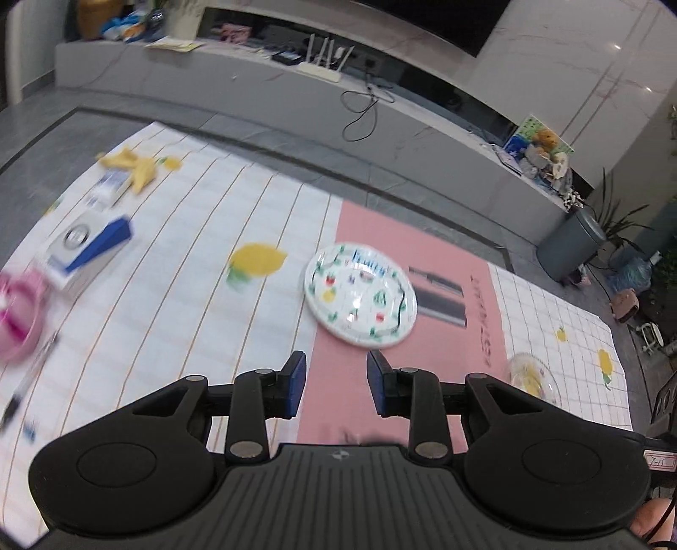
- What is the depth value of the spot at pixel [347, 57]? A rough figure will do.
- 1.19 m
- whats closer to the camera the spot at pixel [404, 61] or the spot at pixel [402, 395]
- The spot at pixel [402, 395]
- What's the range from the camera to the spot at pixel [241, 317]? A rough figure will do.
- 0.32 m
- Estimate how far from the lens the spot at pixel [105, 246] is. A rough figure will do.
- 0.27 m
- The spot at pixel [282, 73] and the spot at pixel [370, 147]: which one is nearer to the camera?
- The spot at pixel [282, 73]
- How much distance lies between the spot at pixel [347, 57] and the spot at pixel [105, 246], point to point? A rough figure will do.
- 1.39 m
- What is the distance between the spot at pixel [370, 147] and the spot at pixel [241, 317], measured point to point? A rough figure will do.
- 1.23 m
